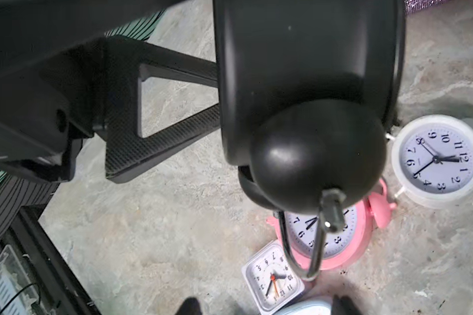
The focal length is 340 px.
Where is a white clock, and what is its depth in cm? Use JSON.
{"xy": [439, 147], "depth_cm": 35.2}
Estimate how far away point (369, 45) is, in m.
0.088
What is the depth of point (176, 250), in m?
0.479
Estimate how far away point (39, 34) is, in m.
0.069
